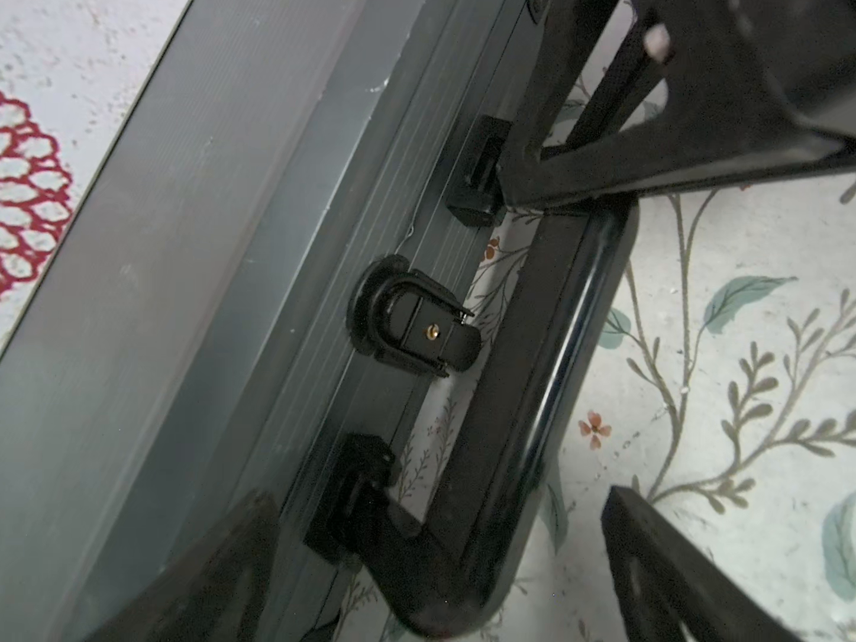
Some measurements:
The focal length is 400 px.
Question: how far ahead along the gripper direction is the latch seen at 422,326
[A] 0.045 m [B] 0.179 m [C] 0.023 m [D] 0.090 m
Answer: A

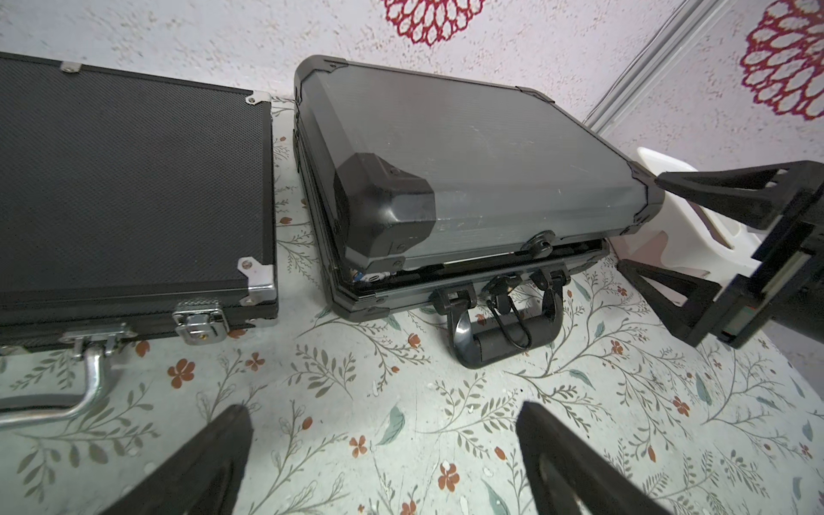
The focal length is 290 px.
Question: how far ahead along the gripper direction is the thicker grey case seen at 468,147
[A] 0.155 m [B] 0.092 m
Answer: A

